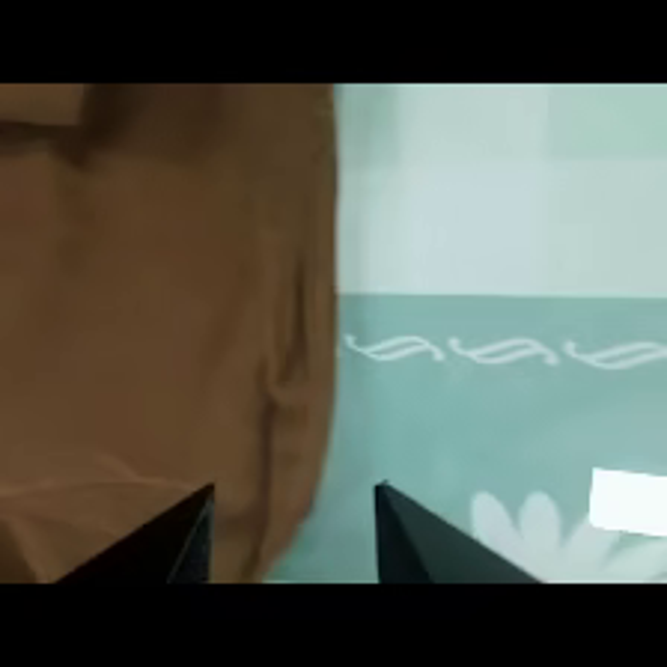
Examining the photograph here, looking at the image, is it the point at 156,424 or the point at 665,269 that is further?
the point at 156,424

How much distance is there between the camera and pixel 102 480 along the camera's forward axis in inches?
12.15

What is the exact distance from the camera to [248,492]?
0.293 m

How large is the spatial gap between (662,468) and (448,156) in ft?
0.439

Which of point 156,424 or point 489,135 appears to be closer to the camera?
point 489,135

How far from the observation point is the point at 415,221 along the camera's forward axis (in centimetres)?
22.5

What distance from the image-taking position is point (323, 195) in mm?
227

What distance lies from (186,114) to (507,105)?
10.1cm

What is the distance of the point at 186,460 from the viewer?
293 millimetres

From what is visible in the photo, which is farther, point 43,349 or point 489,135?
point 43,349

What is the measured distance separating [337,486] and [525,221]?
0.131 m

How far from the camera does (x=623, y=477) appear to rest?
24.7cm

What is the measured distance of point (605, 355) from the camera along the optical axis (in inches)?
8.99

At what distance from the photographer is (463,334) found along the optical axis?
0.787ft

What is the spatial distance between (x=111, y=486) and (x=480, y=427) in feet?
0.541

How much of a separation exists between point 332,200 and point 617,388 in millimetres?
116

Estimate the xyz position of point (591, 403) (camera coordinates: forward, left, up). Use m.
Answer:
(0.238, -0.105, -0.011)

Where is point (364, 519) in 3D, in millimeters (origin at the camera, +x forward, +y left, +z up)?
(290, -32, -63)

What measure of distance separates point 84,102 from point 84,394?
11.8cm

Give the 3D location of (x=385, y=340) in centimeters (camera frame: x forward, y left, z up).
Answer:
(24.9, -3.5, 1.1)

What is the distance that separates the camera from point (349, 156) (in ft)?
0.723
